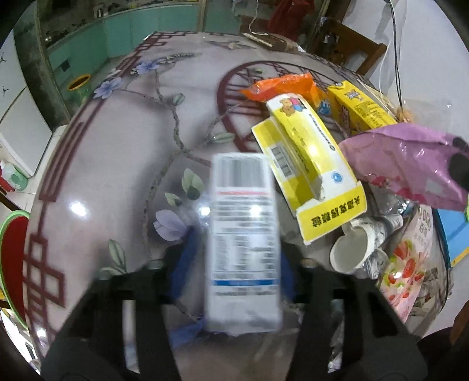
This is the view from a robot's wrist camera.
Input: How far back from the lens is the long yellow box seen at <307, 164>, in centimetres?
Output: The depth is 14.9 centimetres.
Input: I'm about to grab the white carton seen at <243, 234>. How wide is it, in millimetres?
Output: My estimate is 40 millimetres.
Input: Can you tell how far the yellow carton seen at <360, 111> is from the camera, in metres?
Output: It's roughly 0.148 metres from the lens.
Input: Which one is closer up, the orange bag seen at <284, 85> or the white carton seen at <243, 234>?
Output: Pretty sure it's the white carton.
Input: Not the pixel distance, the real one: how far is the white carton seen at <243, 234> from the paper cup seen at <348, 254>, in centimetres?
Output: It comes to 10.3 centimetres.
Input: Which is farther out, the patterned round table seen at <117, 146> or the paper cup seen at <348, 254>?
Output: The patterned round table is further.
